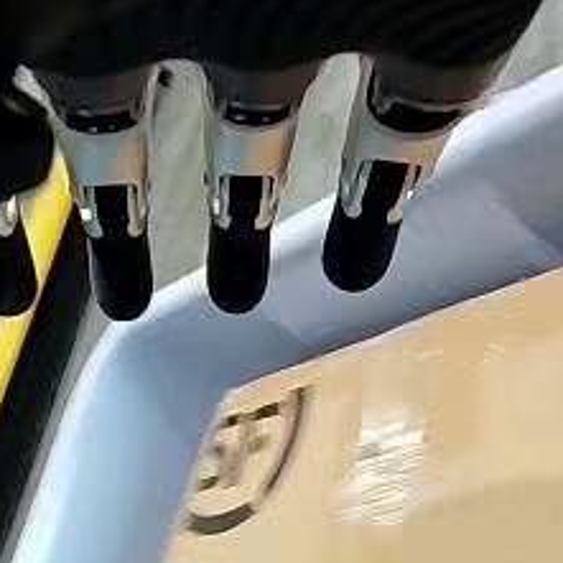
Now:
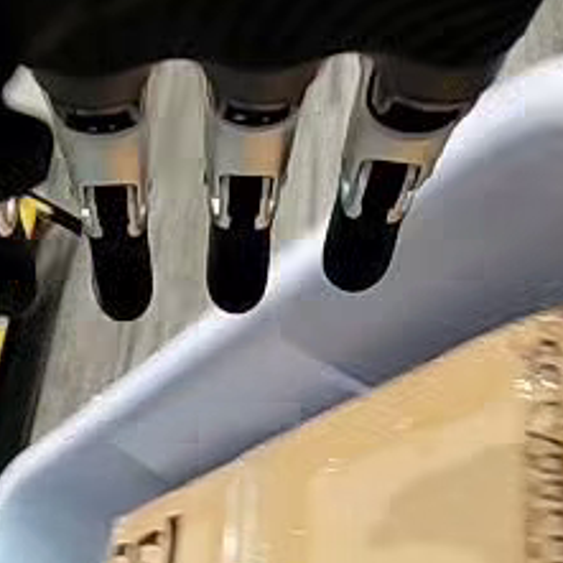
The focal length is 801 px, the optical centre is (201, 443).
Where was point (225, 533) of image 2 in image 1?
[364, 407]
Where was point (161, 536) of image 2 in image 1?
[284, 407]
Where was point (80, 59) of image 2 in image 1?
on the gripper
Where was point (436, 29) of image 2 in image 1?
on the gripper
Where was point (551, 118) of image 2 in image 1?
out of view
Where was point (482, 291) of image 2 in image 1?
out of view
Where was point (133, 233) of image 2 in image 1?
on the gripper
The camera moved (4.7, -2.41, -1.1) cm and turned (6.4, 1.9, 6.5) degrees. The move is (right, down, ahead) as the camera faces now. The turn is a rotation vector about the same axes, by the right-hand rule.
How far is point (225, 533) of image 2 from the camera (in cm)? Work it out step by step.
Match in image 1: (364, 407)
Lens distortion: small
Without the rotation = (364, 407) rotated by (-6.4, -1.9, -6.5) degrees = (337, 480)
Disparity in x = 337 - 225 = 112 px
Pixels from centre = 337 - 201 = 136 px
Depth = (focal length × move right - pixels from centre × move ahead) / disparity = (801 × 4.7 - 136 × (-1.1)) / 112 = (3764.7 - (-149.6)) / 112 = 3914.3 / 112 = 34.9 cm
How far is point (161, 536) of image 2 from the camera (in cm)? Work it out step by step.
Match in image 1: (284, 407)
Lens distortion: small
Without the rotation = (284, 407) rotated by (-6.4, -1.9, -6.5) degrees = (258, 489)
Disparity in x = 258 - 161 = 97 px
Pixels from centre = 258 - 201 = 57 px
Depth = (focal length × move right - pixels from centre × move ahead) / disparity = (801 × 4.7 - 57 × (-1.1)) / 97 = (3764.7 - (-62.7)) / 97 = 3827.4 / 97 = 39.5 cm
